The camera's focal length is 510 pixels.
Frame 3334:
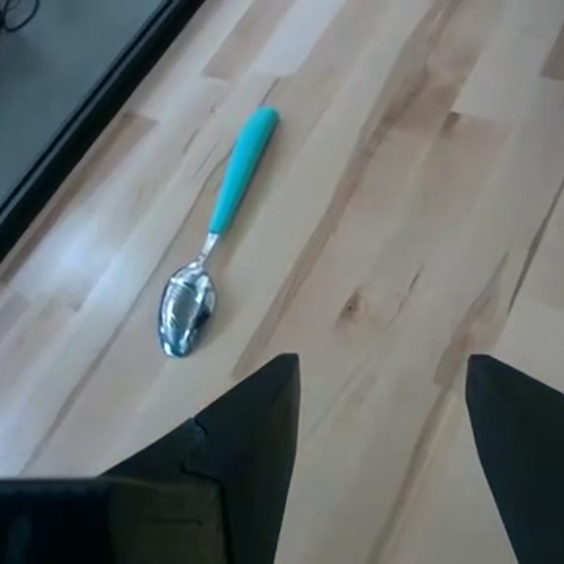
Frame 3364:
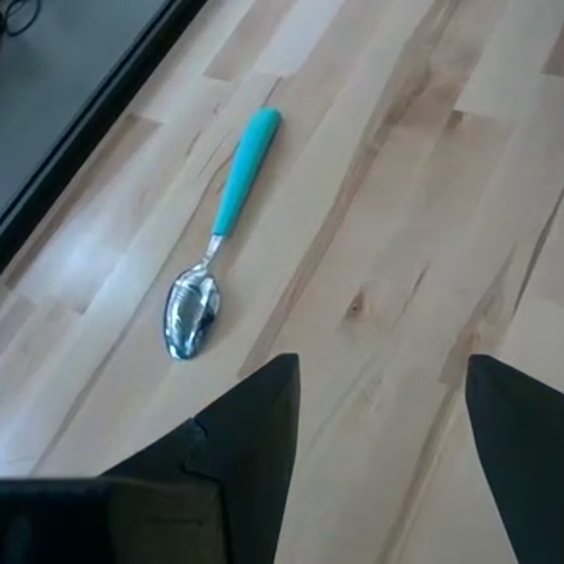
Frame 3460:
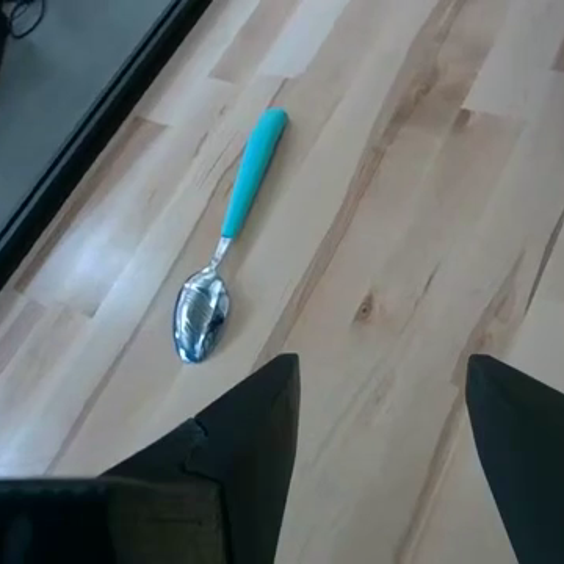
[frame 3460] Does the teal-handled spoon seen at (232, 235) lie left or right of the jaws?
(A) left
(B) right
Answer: A
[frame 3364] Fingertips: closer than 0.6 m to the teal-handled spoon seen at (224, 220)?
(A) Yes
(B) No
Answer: A
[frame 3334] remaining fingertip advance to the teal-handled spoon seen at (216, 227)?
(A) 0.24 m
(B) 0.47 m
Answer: A
